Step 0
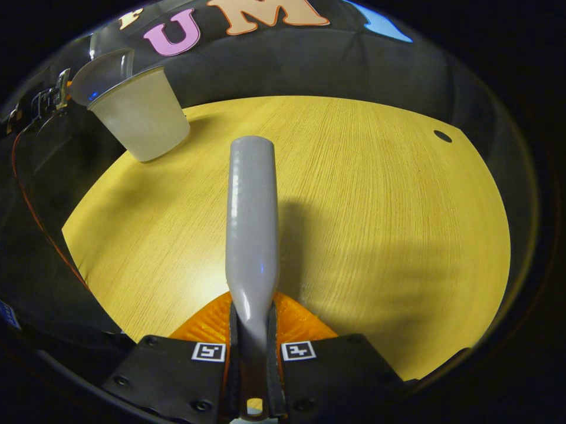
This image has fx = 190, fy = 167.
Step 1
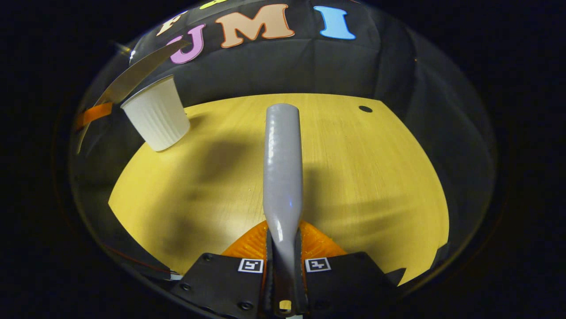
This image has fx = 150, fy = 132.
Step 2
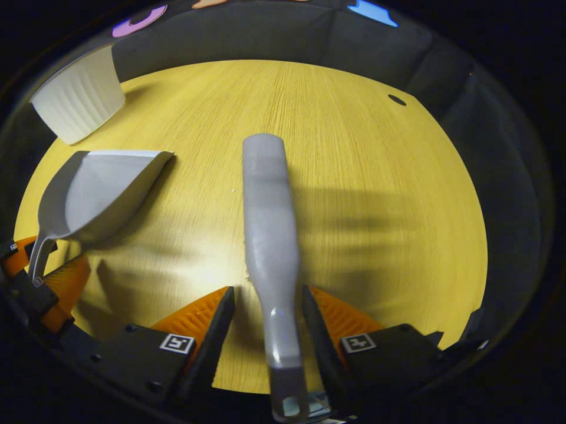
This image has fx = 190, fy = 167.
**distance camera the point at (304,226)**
around 0.150 m

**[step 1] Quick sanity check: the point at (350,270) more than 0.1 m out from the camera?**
no

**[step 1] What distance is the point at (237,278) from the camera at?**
around 0.053 m

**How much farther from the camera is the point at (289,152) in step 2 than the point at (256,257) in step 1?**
0.095 m

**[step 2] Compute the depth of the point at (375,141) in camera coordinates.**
around 0.200 m

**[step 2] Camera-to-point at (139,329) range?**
around 0.049 m

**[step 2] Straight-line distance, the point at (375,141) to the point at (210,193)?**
around 0.192 m

